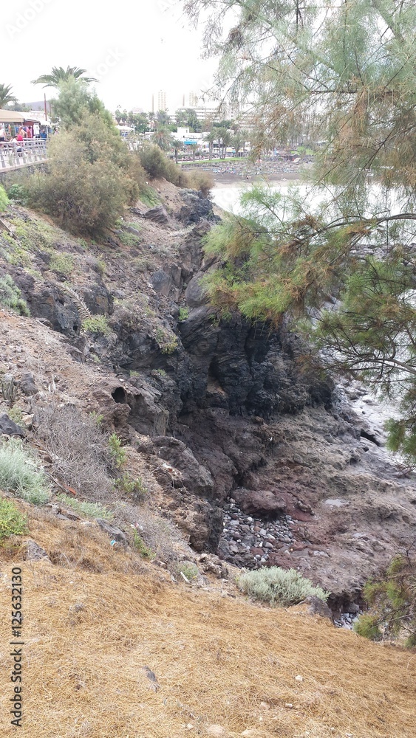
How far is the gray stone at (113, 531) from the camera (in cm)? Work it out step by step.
Endpoints: (96, 519), (127, 544)
Real span ≈ 38.4 cm
Span in pixels = √((127 − 96)² + (544 − 519)²) = 40 px
Focal length ≈ 510 px
Distance = focal length × real span / span in pixels = 510 × 38.4 / 40 = 489.6 cm
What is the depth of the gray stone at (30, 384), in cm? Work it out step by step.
Endpoints: (24, 373), (31, 395)
Real span ≈ 30.9 cm
Span in pixels = √((31 − 24)² + (395 − 373)²) = 23 px
Distance = focal length × real span / span in pixels = 510 × 30.9 / 23 = 685.2 cm
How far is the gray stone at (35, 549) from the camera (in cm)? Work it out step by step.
Endpoints: (24, 554), (48, 554)
Real span ≈ 16.9 cm
Span in pixels = 48 − 24 = 24 px
Distance = focal length × real span / span in pixels = 510 × 16.9 / 24 = 359.1 cm
